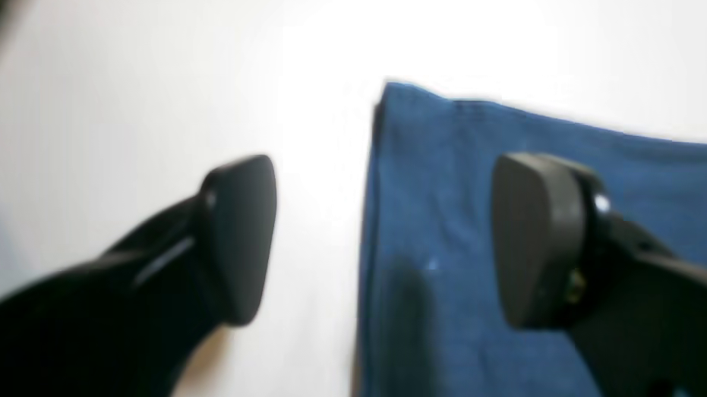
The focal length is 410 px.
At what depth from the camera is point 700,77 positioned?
0.695 feet

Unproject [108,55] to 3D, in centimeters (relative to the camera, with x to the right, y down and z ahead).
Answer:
(-10.3, -6.1, 18.4)

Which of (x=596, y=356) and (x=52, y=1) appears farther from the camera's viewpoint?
(x=52, y=1)

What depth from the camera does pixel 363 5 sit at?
0.205m

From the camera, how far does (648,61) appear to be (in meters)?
0.211

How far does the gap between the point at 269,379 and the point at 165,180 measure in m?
0.088

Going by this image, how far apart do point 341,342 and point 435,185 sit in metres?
0.078

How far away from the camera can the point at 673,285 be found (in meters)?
0.059

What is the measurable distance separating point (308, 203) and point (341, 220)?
0.016 metres

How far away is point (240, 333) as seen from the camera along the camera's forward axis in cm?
16.0

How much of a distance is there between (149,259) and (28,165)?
13.6 centimetres

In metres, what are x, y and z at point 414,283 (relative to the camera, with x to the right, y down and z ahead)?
(0.026, 0.036, 0.170)

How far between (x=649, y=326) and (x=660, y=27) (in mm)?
231

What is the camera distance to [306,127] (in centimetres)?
18.5

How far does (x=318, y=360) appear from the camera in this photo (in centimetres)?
16.0

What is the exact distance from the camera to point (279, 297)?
0.165 m

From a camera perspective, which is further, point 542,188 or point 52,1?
point 52,1

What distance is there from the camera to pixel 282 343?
0.160 meters

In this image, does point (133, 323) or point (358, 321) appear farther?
point (358, 321)

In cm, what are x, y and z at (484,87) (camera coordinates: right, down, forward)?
(6.4, -5.4, 19.8)

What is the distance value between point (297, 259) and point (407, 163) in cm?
6.3
